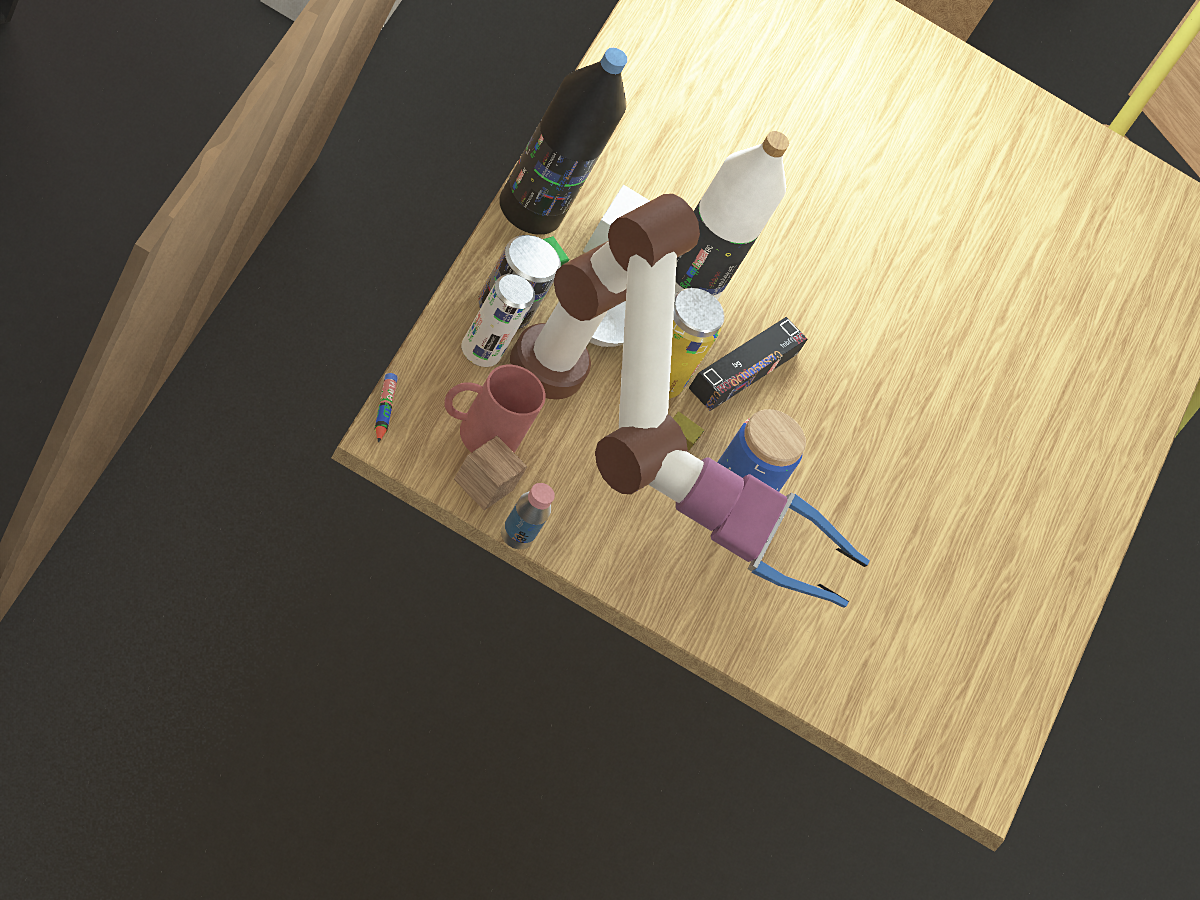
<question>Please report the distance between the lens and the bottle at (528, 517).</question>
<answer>The depth of the bottle at (528, 517) is 4.97 meters.</answer>
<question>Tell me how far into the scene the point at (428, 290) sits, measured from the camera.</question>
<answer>Relative to the camera, the point at (428, 290) sits at a depth of 6.44 meters.</answer>
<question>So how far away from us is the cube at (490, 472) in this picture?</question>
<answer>The cube at (490, 472) appears at a camera distance of 5.00 meters.</answer>
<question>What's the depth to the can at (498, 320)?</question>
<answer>The range from the camera to the can at (498, 320) is 5.09 meters.</answer>
